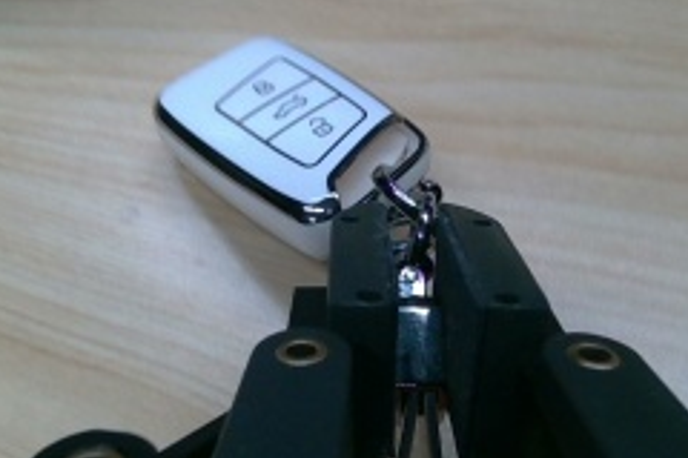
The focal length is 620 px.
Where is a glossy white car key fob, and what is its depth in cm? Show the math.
Position in the image: (273, 127)
Edge pixels: (238, 208), (338, 72)
Apparent size = √((338 − 238)² + (208 − 72)²) = 169 px
True size ≈ 4.0 cm
Depth = focal length × true size ÷ apparent size = 620 × 4.0 ÷ 169 = 14.7 cm
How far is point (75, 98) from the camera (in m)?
0.167
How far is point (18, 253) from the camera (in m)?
0.141
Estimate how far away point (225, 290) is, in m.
0.136
